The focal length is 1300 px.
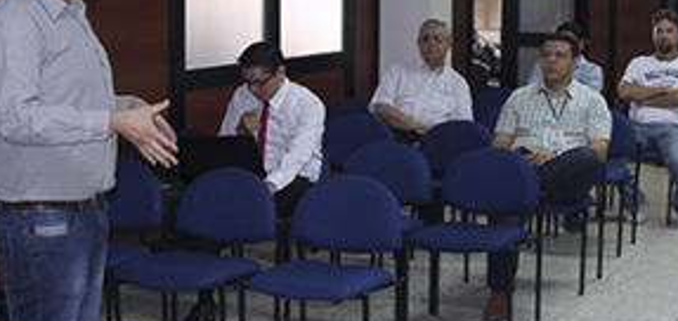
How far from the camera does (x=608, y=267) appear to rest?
7.56 metres

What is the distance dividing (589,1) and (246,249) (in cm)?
572

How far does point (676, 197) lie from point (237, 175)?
13.8 ft

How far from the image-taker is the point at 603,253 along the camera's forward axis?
7.93 metres

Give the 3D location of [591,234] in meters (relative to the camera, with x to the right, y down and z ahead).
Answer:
(1.68, 0.49, 8.53)

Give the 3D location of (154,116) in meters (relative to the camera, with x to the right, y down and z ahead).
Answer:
(-0.49, -0.12, 3.51)

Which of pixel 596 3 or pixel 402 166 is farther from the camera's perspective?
pixel 596 3

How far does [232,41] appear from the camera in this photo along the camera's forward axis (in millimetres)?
8326

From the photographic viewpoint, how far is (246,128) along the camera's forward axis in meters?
7.05

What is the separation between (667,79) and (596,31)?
10.8ft

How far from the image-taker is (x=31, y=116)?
3.72m

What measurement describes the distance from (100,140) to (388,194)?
2044 millimetres

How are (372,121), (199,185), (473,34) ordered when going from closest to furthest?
(199,185)
(372,121)
(473,34)

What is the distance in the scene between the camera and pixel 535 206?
6.39m

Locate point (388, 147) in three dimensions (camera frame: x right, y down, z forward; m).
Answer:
(0.26, -0.07, 6.75)

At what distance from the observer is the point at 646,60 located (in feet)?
31.0

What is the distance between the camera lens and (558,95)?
7527mm

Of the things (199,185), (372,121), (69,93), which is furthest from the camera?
(372,121)

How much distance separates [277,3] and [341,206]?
3.36 metres

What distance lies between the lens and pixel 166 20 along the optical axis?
7.55 metres

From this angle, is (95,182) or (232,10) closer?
(95,182)

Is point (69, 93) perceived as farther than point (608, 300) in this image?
No

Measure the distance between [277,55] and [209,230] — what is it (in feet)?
4.28
